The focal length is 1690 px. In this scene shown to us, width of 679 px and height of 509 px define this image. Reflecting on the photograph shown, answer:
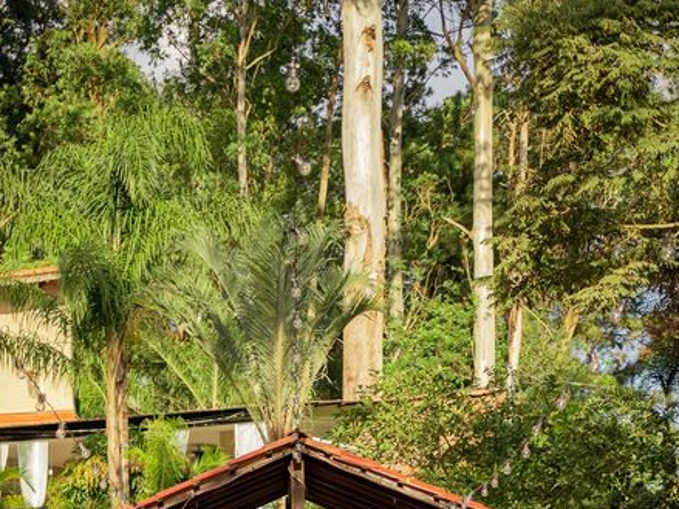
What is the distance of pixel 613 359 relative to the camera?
37.0m

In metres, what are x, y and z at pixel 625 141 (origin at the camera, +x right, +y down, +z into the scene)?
(4.01, -1.58, 23.78)

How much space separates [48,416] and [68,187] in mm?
6156

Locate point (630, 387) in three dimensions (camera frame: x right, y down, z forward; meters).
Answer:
(3.96, 1.81, 23.02)

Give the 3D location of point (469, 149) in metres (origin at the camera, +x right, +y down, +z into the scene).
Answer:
(2.97, -2.40, 38.70)

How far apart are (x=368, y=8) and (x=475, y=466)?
26.0ft

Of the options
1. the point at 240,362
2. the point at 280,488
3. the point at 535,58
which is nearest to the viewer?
the point at 280,488

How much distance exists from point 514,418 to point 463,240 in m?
17.0

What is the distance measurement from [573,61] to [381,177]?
3.88 m

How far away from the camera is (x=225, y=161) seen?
123ft

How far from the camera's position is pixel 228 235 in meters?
25.7

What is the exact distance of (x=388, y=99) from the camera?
38.7m

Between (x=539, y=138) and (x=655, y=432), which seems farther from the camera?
(x=539, y=138)

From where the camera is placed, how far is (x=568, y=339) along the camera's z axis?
3271 centimetres

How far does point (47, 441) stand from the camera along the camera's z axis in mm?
26765

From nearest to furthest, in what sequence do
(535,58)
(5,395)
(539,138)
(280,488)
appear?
(280,488) → (535,58) → (5,395) → (539,138)

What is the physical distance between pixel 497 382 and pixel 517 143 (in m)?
16.4

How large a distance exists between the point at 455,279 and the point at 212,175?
31.8ft

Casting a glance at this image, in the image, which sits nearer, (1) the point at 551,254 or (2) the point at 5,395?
(1) the point at 551,254

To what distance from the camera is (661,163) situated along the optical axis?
76.1 feet

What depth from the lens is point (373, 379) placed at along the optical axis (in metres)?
24.5

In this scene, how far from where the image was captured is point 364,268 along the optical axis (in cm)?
2477
